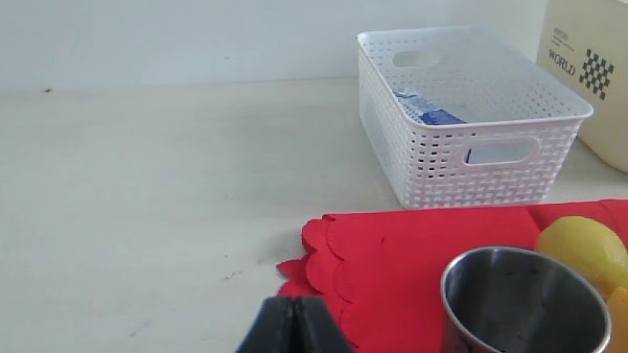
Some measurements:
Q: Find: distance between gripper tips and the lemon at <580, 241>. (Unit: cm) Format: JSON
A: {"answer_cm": 27.5}
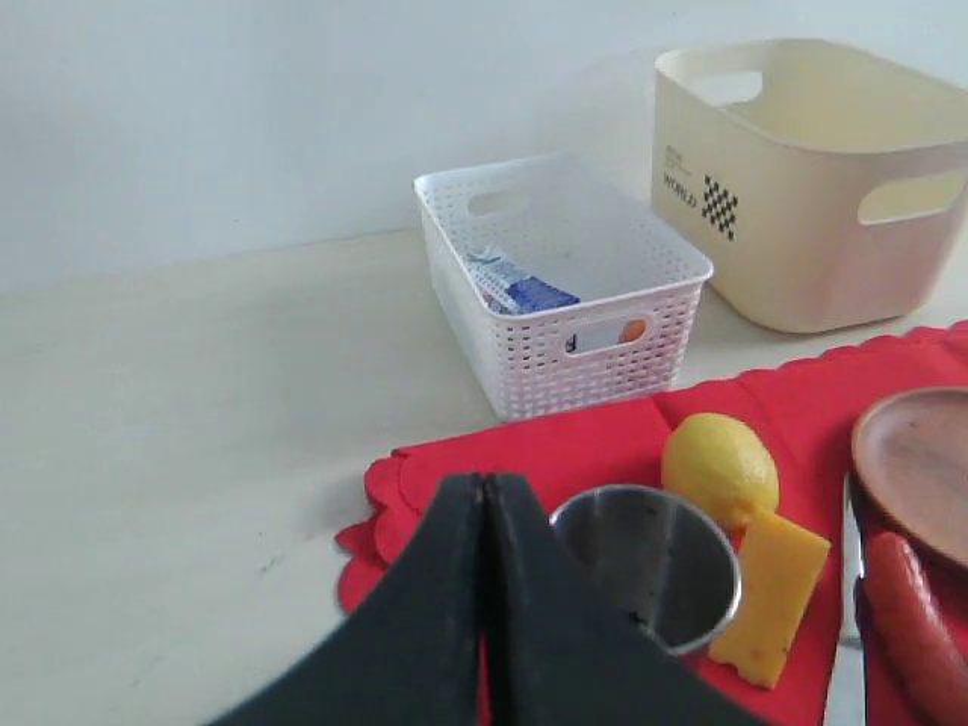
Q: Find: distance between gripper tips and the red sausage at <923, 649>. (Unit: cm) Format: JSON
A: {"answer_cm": 28.9}
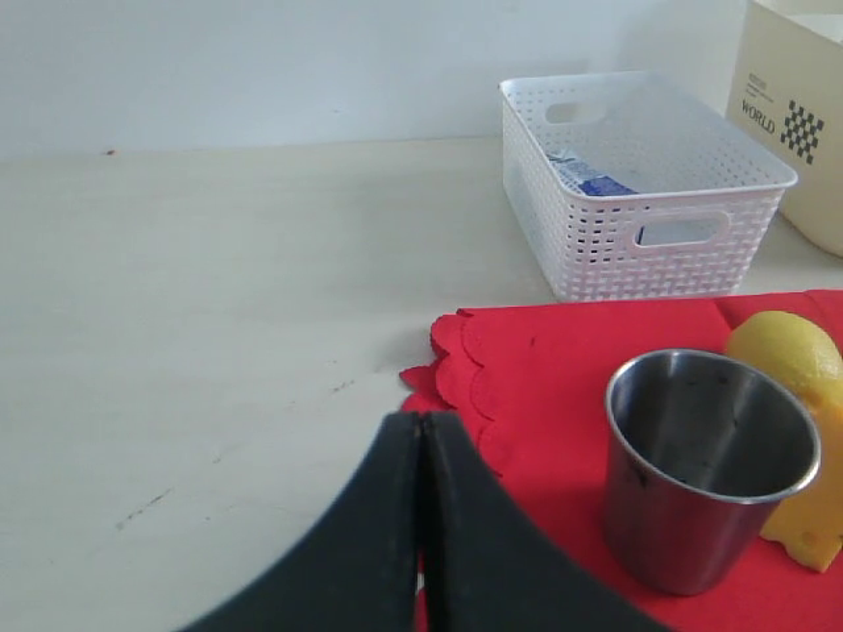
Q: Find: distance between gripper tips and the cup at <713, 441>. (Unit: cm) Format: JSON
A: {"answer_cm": 21.7}
